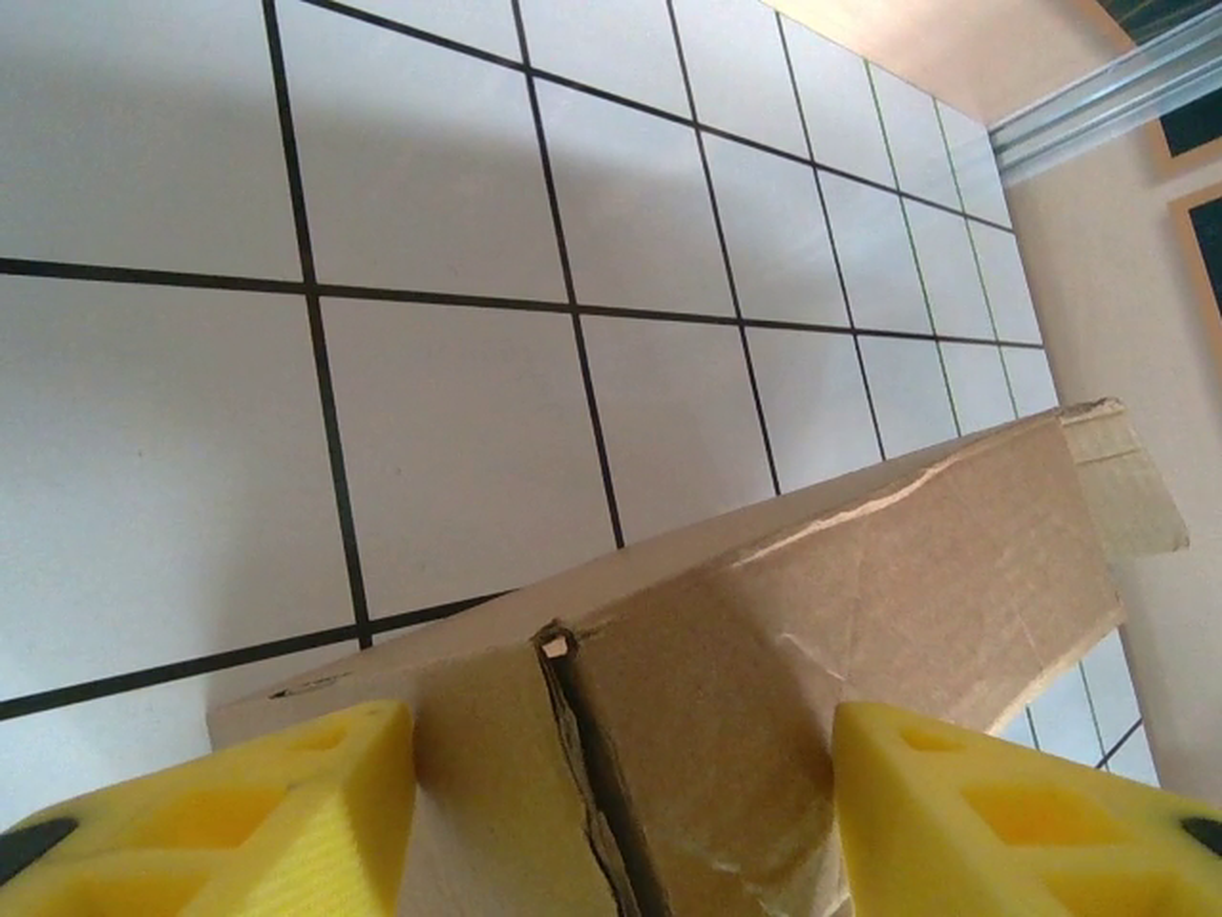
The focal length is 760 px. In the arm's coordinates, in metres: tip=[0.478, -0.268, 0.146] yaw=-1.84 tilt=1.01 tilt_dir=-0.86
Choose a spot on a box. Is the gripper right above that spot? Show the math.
Box: pixel (821, 631)
Spot straight below the gripper: (618, 737)
Error right in the picture ≈ 0.019 m
Error up in the picture ≈ 0.013 m
Picture right, in the arm's axes = (cos(yaw), sin(yaw)) = (cos(-1.84), sin(-1.84)) = (-0.266, -0.964)
Picture up, in the arm's axes = (-sin(yaw), cos(yaw)) = (0.964, -0.266)
Move = error right × picture right + error up × picture up = 0.019 × (-0.266, -0.964) + 0.013 × (0.964, -0.266) = (0.007, -0.022) m
New position = tip + move = (0.478, -0.268) + (0.007, -0.022) = (0.485, -0.290) m
Length of the move = √(0.007² + (-0.022)²) = 0.023 m
Lined up (within 0.02 m)? 0.023 ≥ 0.02, so no
